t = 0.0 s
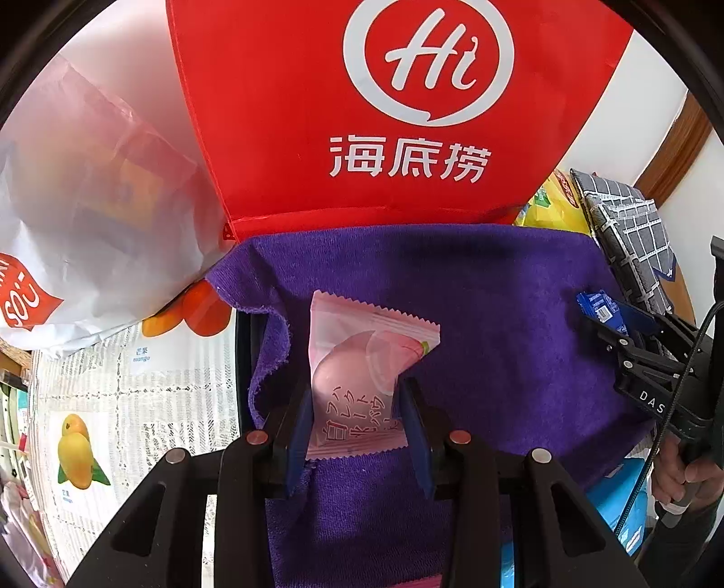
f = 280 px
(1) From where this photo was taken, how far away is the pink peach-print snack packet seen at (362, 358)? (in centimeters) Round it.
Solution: Around 11 centimeters
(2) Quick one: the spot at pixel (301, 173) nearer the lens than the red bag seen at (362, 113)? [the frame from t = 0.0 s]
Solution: No
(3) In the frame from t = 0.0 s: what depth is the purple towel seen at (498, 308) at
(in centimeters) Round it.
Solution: Around 19 centimeters
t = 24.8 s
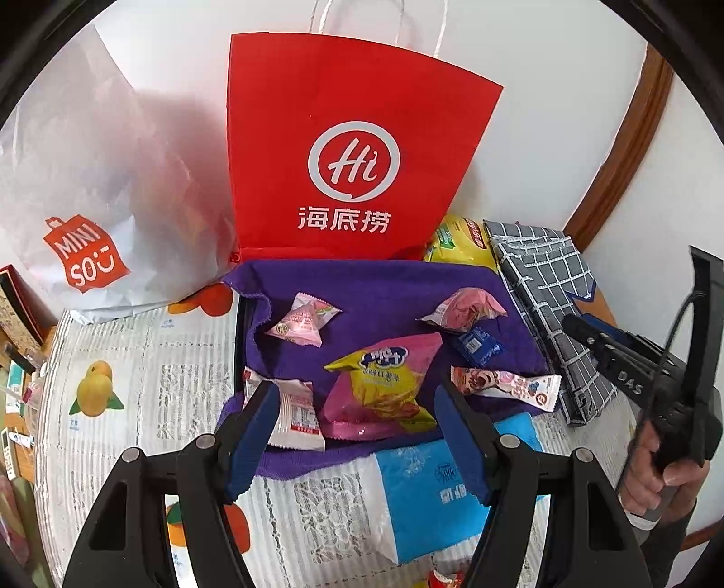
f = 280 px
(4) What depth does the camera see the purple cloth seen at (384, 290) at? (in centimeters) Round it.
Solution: Around 33 centimeters
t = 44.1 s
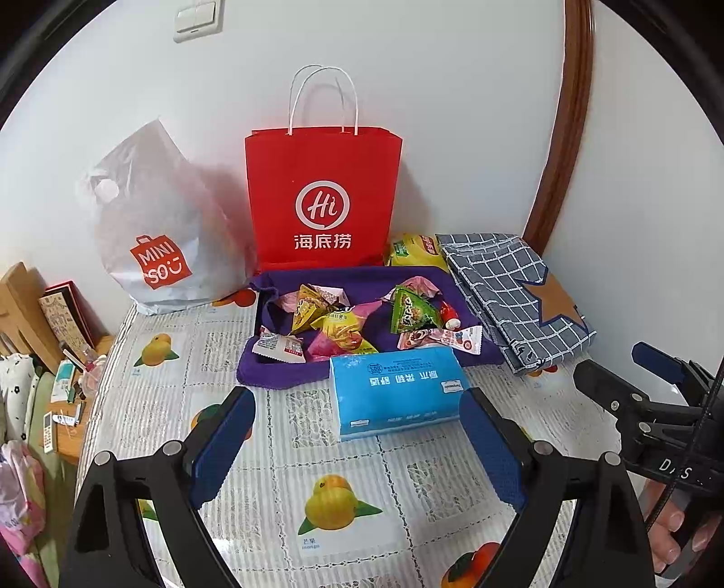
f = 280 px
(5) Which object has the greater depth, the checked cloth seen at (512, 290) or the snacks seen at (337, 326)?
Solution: The checked cloth
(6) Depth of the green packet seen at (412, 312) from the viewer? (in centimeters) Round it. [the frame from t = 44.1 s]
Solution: Around 39 centimeters
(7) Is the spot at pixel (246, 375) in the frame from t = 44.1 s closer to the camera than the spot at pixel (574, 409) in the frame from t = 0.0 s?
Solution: No
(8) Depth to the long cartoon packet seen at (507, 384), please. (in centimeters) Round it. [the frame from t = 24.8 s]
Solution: Around 25 centimeters
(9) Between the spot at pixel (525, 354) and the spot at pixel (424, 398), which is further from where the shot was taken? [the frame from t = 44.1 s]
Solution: The spot at pixel (525, 354)
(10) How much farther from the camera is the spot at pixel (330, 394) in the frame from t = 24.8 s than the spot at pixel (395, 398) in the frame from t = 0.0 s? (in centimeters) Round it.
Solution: 13 centimeters
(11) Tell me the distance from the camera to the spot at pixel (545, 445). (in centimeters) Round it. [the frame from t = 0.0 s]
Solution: Around 15 centimeters
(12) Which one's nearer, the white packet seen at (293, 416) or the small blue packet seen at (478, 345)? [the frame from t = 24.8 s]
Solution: The white packet
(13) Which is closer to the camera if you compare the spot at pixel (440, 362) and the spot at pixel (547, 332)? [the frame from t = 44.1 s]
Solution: The spot at pixel (440, 362)
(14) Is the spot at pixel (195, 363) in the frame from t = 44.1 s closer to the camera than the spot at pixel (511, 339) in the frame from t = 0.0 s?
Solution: No
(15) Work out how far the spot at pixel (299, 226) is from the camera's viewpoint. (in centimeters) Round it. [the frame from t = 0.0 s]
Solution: Around 17 centimeters
